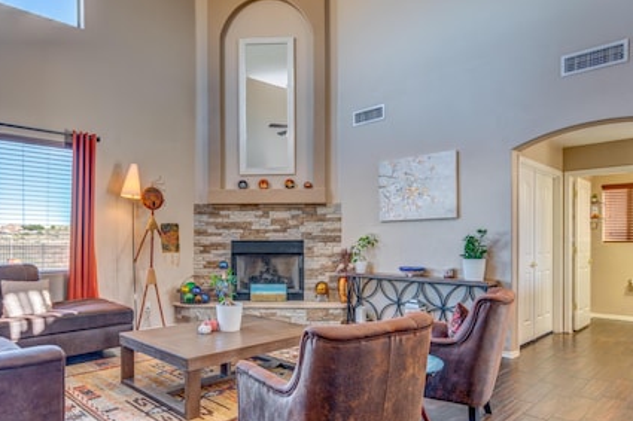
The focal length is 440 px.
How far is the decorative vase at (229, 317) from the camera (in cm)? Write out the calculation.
Endpoints: (229, 302), (229, 332)
Real size ≈ 24.8 cm
Apparent size = 332 - 302 = 30 px
Distance from the camera = focal length * real size / apparent size = 440 * 24.8 / 30 = 363.7 cm
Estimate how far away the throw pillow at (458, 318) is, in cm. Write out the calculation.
Endpoints: (464, 305), (448, 336)
Real size ≈ 24.7 cm
Apparent size = sqrt((464 - 448)^2 + (336 - 305)^2) = 35 px
Distance from the camera = focal length * real size / apparent size = 440 * 24.7 / 35 = 310.5 cm
